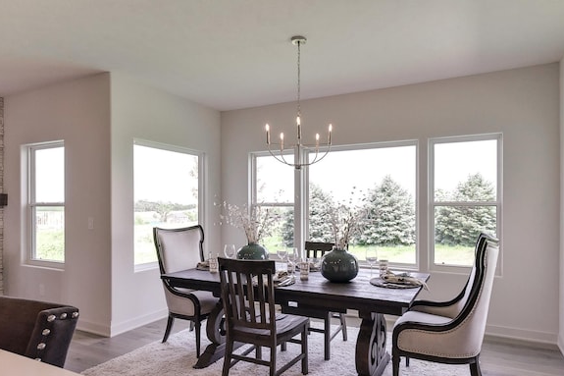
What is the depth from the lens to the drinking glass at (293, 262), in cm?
322.5
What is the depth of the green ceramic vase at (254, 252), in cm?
319.9
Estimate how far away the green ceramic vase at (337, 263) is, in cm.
283.8
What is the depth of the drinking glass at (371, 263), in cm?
300.4
